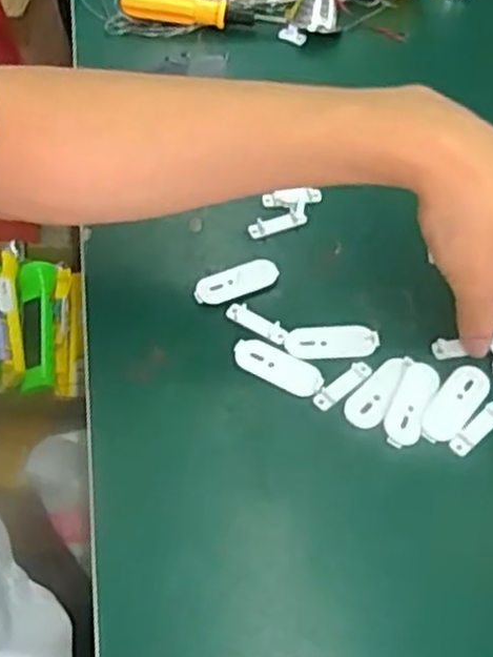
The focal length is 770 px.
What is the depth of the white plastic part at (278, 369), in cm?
40.5
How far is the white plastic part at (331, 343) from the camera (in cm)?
41.7
